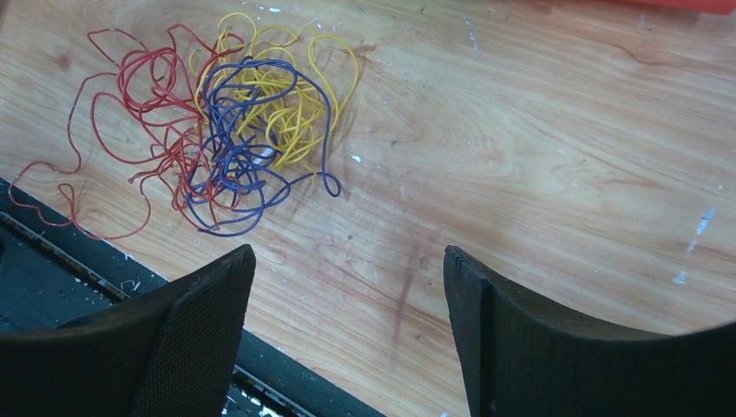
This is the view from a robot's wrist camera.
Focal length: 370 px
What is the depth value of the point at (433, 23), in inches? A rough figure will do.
9 inches
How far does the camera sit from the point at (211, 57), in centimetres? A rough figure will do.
27 centimetres
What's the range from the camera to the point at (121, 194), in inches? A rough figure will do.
11 inches
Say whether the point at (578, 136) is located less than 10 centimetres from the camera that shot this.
no
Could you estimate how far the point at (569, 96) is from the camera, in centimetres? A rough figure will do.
21 centimetres
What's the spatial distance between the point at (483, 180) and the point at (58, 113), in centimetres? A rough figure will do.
35 centimetres
